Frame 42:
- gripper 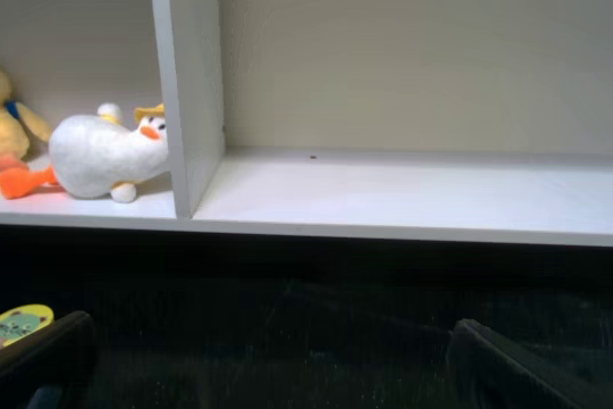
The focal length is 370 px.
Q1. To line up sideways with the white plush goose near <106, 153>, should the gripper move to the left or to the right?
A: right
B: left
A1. B

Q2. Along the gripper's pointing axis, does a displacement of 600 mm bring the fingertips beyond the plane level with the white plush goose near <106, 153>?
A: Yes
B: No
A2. A

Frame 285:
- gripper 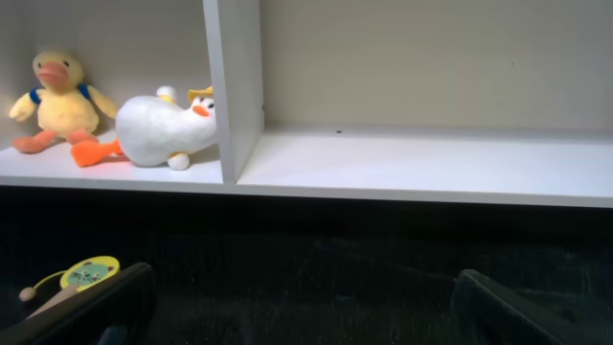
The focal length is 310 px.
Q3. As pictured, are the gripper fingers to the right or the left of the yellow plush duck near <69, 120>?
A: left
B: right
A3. B

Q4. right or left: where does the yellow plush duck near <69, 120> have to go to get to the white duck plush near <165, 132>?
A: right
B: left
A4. A

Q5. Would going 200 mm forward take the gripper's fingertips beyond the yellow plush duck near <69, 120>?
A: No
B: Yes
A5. A

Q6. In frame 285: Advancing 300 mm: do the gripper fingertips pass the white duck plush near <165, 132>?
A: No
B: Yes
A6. B

